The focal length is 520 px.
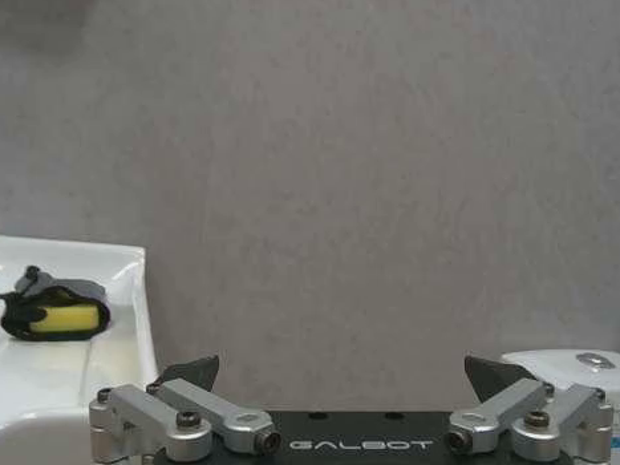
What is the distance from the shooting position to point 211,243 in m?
0.805

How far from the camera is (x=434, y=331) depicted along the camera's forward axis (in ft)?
3.173

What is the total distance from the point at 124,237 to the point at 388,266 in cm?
44.2

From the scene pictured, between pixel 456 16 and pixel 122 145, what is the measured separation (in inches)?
23.36

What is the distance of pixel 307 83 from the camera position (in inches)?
32.30

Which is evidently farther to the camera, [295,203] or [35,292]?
[295,203]

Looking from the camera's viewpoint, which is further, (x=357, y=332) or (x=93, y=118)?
(x=357, y=332)

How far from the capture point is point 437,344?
3.188ft

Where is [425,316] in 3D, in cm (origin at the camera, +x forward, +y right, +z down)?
(95.5, 21.5, 15.7)

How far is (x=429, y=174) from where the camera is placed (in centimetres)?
91.7

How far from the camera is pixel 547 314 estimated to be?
3.458 feet

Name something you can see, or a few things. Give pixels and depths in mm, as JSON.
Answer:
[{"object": "towel", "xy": [53, 308], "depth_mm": 530}]

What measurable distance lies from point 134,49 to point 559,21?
76.4 centimetres

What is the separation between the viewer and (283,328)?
86.4 centimetres

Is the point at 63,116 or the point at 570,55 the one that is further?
the point at 570,55

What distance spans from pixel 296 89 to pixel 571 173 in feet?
1.943

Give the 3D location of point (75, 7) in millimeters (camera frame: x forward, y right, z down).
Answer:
(699, -313, -301)

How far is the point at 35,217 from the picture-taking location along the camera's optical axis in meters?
0.717
